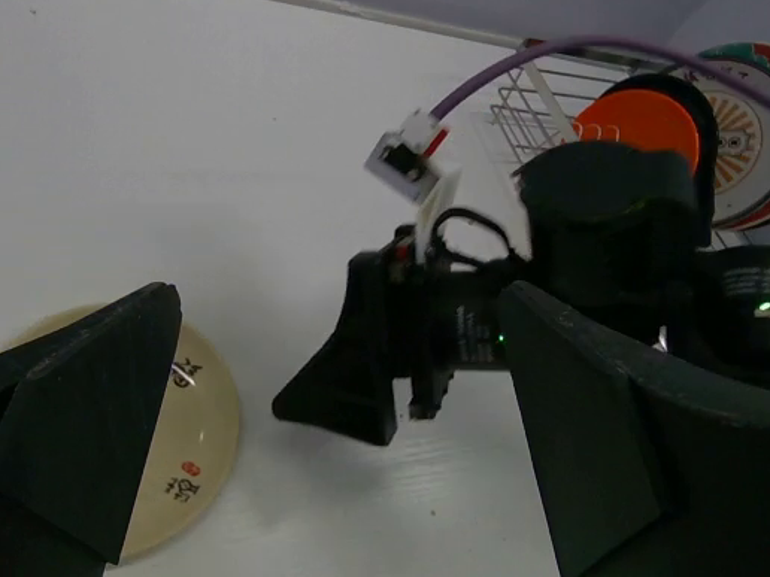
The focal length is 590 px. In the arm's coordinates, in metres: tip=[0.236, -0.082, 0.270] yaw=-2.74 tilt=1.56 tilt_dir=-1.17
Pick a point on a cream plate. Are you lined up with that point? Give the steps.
Cream plate: at (190, 461)
Spot straight below the gripper: (185, 511)
Gap right in the image ≈ 0.000 m
Gap up in the image ≈ 0.030 m
Image right, in the arm's axes = (cos(yaw), sin(yaw)) = (cos(-2.74), sin(-2.74)) = (-0.920, -0.391)
Image up, in the arm's axes = (-sin(yaw), cos(yaw)) = (0.391, -0.920)
Move = gap right × image right + gap up × image up = 0.000 × (-0.920, -0.391) + 0.030 × (0.391, -0.920) = (0.012, -0.028) m
Target = tip + move = (0.236, -0.082) + (0.012, -0.028) = (0.248, -0.110) m
Length of the move = √(0.012² + (-0.028)²) = 0.030 m
Lined up (within 0.02 m)? 0.030 ≥ 0.02, so no
